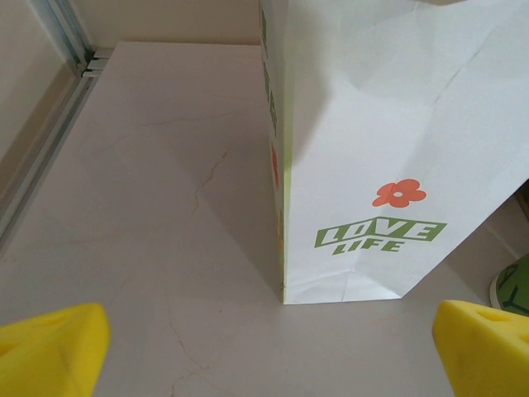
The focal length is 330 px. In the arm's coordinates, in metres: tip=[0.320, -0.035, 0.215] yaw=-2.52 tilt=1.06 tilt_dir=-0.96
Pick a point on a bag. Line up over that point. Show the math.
Bag: at (389, 124)
Going straight down, the gripper lands at: (266, 385)
Gap right in the image ≈ 0.045 m
Gap up in the image ≈ 0.064 m
Image right, in the arm's axes = (cos(yaw), sin(yaw)) = (cos(-2.52), sin(-2.52)) = (-0.813, -0.582)
Image up, in the arm's axes = (-sin(yaw), cos(yaw)) = (0.582, -0.813)
Move = gap right × image right + gap up × image up = 0.045 × (-0.813, -0.582) + 0.064 × (0.582, -0.813) = (0.001, -0.078) m
Goal = tip + move = (0.320, -0.035) + (0.001, -0.078) = (0.321, -0.113) m
Distance to move = √(0.001² + (-0.078)²) = 0.078 m
Lined up already (within 0.02 m)? 0.078 ≥ 0.02, so no
